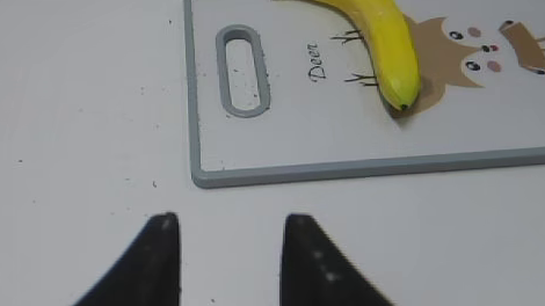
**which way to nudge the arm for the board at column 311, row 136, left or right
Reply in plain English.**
I'm going with right.

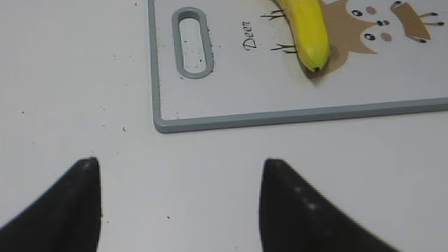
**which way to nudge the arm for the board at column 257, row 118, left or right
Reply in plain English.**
I'm going with right.

